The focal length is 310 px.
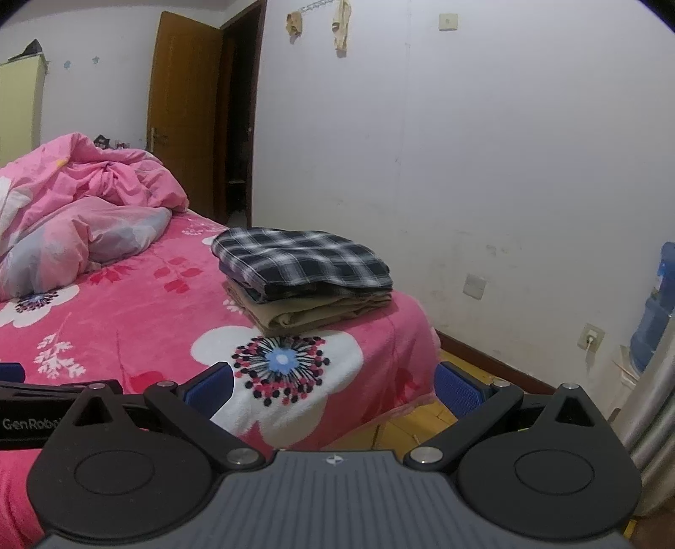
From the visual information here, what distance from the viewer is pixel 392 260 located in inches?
54.63

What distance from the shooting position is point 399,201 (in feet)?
4.182

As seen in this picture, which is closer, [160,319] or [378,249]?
[160,319]

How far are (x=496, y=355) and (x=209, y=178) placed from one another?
94.03 inches

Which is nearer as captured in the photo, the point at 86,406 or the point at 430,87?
the point at 86,406

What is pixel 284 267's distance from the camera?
422 millimetres

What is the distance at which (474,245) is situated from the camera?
43.66 inches

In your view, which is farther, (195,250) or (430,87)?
(430,87)

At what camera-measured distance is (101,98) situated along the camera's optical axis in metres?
1.461

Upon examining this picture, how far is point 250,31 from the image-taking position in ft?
5.498

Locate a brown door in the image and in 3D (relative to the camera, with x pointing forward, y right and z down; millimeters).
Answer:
[186, 110], at (1817, -1110, -1336)

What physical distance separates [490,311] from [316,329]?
90.8cm

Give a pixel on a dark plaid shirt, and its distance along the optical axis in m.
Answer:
(304, 260), 0.446 m

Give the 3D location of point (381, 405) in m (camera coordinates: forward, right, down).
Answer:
(0.505, 0.071, 0.187)

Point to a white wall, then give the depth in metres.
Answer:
[506,190], 0.960 metres

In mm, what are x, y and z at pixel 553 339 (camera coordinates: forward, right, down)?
(971, 799, 168)

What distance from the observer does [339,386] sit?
1.409 ft

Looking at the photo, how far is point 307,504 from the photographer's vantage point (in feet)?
0.149

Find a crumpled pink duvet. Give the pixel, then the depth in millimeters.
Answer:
(80, 216), 549 millimeters

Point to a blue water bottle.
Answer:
(658, 308)

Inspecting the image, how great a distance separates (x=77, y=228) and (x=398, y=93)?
122.8 centimetres

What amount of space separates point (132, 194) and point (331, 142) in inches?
37.26
